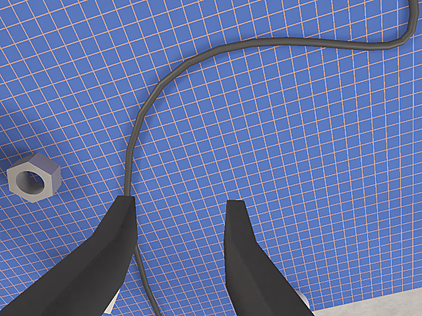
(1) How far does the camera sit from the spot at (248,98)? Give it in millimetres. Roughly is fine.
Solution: 228 millimetres
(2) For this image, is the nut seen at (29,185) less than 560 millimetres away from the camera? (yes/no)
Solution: yes
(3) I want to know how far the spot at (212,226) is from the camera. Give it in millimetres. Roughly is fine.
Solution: 280 millimetres
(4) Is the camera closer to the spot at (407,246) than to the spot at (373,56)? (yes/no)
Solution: no
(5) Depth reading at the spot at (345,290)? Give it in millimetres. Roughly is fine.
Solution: 324 millimetres
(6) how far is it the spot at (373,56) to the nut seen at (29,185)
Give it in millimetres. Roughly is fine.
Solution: 277 millimetres
